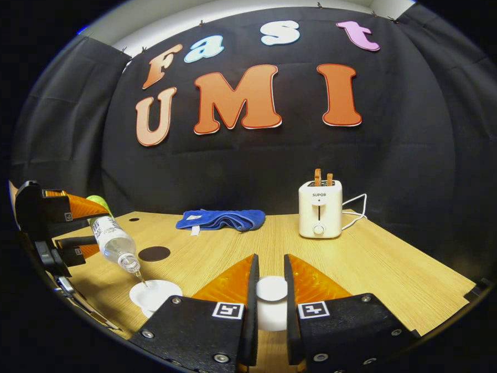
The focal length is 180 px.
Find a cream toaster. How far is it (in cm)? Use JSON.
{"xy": [320, 209], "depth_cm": 44.7}
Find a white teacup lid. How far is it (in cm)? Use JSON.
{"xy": [272, 290], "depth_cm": 9.9}
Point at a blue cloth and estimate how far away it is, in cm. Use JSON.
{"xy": [220, 220], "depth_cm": 62.2}
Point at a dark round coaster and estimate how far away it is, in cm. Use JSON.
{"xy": [154, 253], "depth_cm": 39.0}
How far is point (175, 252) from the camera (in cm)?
41.1
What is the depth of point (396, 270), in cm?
23.6
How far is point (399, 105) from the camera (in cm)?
51.2
